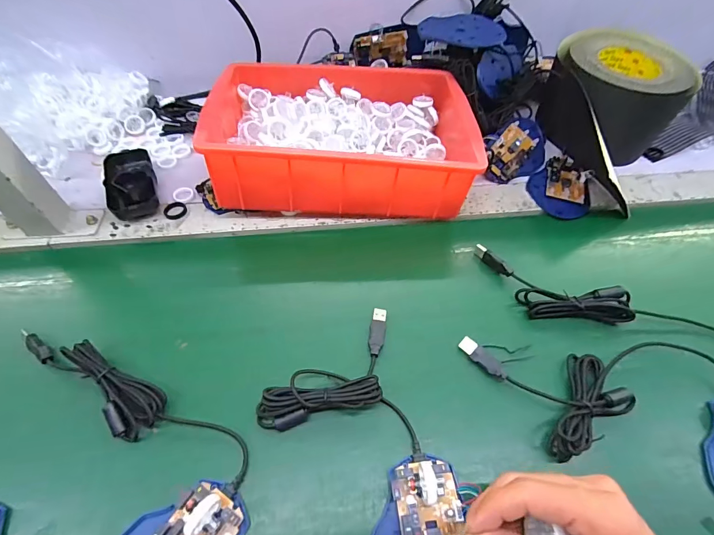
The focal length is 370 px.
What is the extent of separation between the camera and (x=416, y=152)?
46.6 centimetres

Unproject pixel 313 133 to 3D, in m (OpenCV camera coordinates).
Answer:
(-0.052, -0.160, 0.445)

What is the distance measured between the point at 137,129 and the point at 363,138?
325mm

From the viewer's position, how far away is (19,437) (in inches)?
11.62

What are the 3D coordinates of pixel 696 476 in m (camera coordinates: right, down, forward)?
(0.263, 0.162, 0.289)

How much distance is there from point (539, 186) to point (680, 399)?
0.269 m

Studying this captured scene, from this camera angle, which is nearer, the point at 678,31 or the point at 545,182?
the point at 545,182

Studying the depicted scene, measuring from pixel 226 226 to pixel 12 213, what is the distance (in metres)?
0.206

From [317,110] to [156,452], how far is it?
1.322 feet

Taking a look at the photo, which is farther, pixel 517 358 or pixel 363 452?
pixel 517 358

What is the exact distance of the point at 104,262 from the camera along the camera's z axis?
40.0cm

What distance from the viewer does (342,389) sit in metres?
0.303

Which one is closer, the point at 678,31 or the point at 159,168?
the point at 159,168

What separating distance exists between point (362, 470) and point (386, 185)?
267mm

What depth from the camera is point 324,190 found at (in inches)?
15.57

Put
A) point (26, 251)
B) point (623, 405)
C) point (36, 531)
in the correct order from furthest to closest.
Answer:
1. point (26, 251)
2. point (623, 405)
3. point (36, 531)

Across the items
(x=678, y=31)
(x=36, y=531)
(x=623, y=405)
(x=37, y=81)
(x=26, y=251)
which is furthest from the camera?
(x=678, y=31)

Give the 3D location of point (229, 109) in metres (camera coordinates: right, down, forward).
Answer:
(-0.153, -0.189, 0.444)

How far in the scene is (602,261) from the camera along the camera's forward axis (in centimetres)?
42.1

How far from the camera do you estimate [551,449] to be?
295 millimetres

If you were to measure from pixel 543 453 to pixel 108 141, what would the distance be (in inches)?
24.23

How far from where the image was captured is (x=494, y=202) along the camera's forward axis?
1.517ft

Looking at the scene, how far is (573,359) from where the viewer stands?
33.8 centimetres
